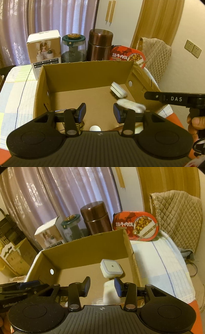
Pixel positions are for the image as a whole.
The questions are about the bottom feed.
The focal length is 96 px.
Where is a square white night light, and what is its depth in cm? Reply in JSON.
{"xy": [111, 268], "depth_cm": 28.9}
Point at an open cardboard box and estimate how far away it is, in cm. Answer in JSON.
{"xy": [92, 245], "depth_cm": 31.4}
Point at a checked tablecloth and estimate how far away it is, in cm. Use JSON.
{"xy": [160, 264], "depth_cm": 29.0}
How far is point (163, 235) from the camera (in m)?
0.355
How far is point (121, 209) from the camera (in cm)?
115.9
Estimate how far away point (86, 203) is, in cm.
110.6
